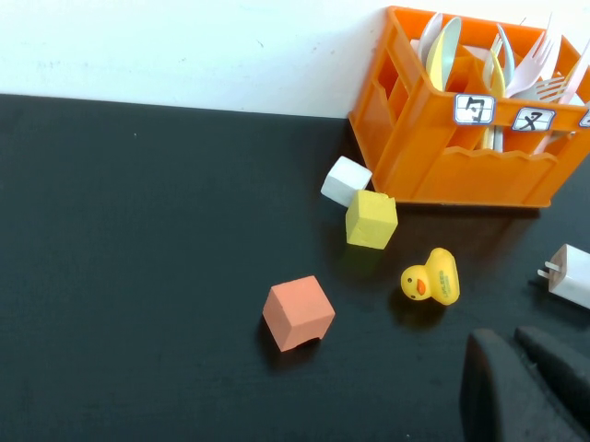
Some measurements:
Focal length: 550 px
| camera range to the surface at x=513, y=352 | 10 cm |
| depth of the surface at x=344, y=147 | 64 cm |
| the surface at x=410, y=206 distance from lens | 59 cm |
